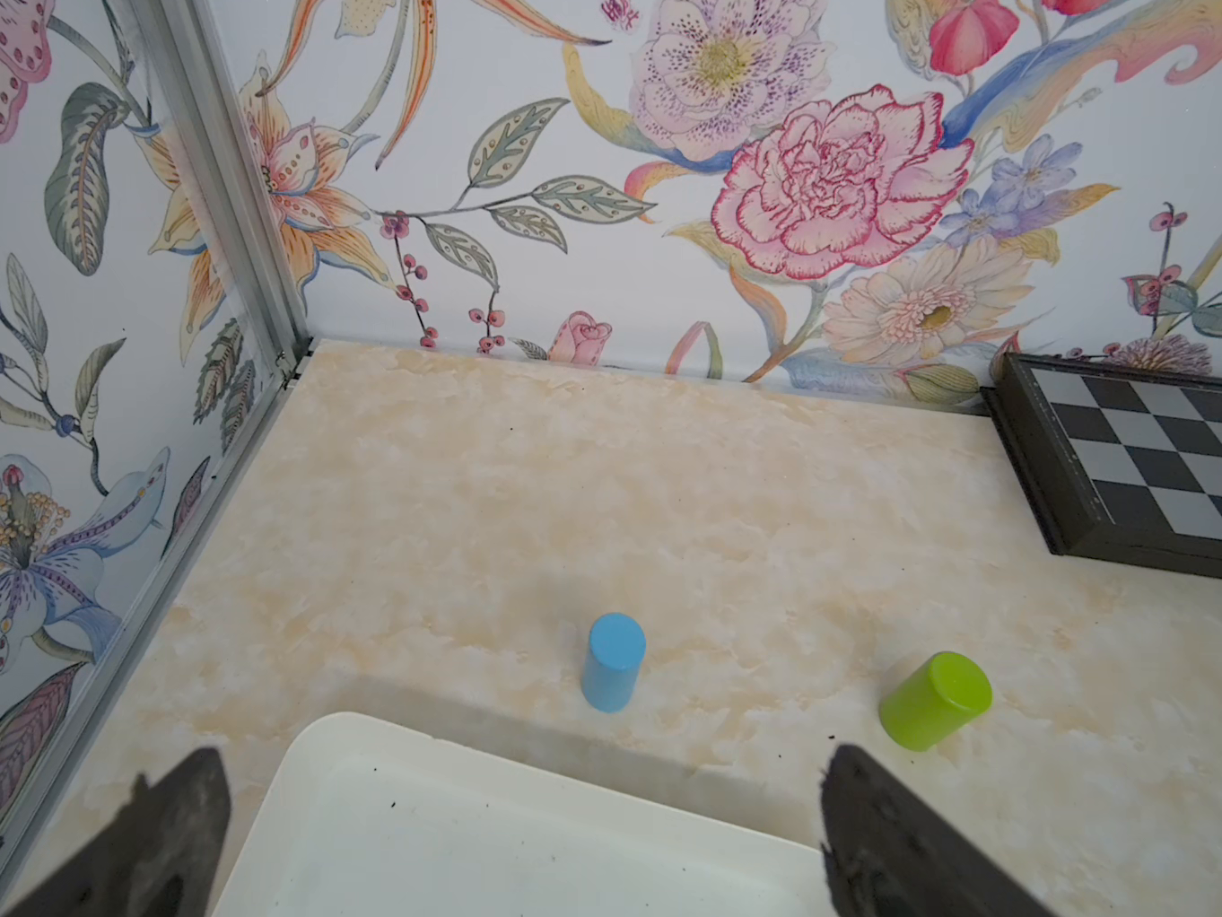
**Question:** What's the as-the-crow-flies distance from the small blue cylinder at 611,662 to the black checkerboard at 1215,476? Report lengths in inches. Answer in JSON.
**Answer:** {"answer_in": 17.6}

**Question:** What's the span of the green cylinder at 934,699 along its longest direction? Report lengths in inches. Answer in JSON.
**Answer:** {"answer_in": 2.4}

